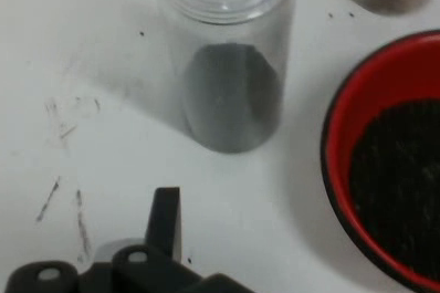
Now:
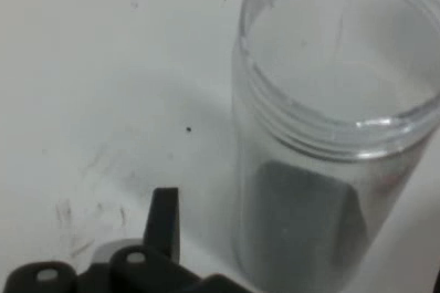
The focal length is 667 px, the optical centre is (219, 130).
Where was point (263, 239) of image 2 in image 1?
[197, 99]
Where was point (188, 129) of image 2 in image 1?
[141, 34]
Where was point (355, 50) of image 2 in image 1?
out of view
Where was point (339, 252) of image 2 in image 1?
[253, 103]
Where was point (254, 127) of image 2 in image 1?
[171, 9]
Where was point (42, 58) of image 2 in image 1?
out of view
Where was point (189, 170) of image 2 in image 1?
[145, 66]
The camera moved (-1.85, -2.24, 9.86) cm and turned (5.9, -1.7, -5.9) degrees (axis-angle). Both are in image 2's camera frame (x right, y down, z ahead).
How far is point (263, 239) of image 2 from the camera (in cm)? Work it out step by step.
Same point in image 1: (197, 99)
Lens distortion: small
With the camera's turn undone = (197, 99) rotated by (-5.9, 1.7, 5.9) degrees = (217, 167)
Parallax in y = 167 - 239 = -72 px
Pixels from centre = 167 - 130 = 37 px
Depth = (focal length * move down - pixels from centre * move ahead) / parallax = (667 * (-2.24) - 37 * 9.86) / (-72) = (-1494.08 - 364.82) / (-72) = -1858.9 / (-72) = 25.8 cm
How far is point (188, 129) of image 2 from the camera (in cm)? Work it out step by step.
Same point in image 1: (141, 34)
Lens distortion: small
With the camera's turn undone = (141, 34) rotated by (-5.9, 1.7, 5.9) degrees = (168, 97)
Parallax in y = 97 - 129 = -32 px
Pixels from centre = 97 - 130 = -33 px
Depth = (focal length * move down - pixels from centre * move ahead) / parallax = (667 * (-2.24) - (-33) * 9.86) / (-32) = (-1494.08 - (-325.38)) / (-32) = -1168.7 / (-32) = 36.5 cm
